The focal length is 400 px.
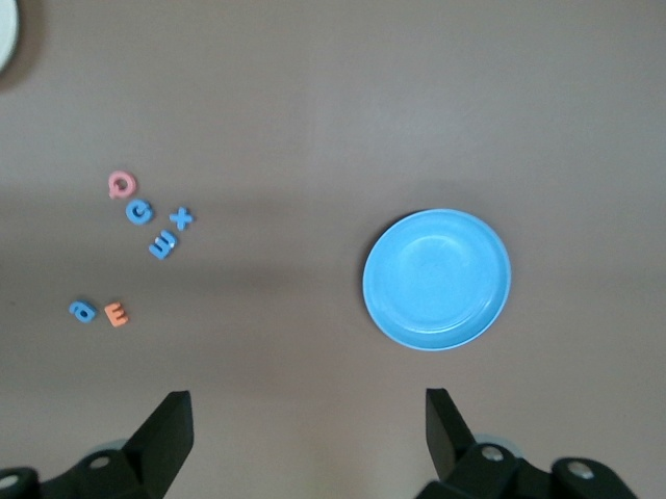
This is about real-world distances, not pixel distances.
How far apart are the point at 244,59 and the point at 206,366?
1.399 feet

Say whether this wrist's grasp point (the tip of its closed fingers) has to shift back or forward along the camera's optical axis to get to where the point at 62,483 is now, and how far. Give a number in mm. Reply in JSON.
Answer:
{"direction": "back", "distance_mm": 62}

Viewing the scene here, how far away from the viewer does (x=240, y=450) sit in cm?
62.4

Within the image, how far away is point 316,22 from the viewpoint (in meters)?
0.49

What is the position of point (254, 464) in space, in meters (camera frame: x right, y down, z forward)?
(-0.127, 0.336, 0.630)

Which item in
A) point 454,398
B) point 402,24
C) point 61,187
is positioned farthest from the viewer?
point 454,398

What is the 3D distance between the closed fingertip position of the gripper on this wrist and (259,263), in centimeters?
40.7

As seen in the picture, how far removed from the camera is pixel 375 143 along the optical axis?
1.714ft

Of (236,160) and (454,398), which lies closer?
(236,160)

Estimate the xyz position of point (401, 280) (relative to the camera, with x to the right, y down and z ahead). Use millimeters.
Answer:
(91, 40, 558)

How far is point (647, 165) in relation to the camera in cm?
52.7

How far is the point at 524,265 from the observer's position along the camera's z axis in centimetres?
55.8

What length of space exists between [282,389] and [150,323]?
215 mm

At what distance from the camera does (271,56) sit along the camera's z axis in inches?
19.62

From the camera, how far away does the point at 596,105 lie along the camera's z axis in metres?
0.51

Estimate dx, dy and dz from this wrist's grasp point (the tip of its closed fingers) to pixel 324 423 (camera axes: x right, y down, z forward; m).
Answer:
(-0.006, 0.204, 0.450)

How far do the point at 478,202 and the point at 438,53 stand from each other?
19.5 centimetres

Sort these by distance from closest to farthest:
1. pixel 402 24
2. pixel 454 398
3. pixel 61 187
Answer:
pixel 402 24 < pixel 61 187 < pixel 454 398

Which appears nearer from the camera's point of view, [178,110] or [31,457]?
[178,110]

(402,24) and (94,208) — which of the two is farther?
(94,208)

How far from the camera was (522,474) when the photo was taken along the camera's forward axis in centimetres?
10.0

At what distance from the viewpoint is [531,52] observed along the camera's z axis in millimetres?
497

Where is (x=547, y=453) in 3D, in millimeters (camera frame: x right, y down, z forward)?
(332, 317, 623)

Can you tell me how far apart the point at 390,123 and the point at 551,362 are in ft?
1.37

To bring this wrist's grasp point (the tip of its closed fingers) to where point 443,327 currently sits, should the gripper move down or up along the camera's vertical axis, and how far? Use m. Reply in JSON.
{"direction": "down", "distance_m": 0.049}

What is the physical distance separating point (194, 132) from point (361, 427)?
489 millimetres

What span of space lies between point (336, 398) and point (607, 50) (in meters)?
0.59
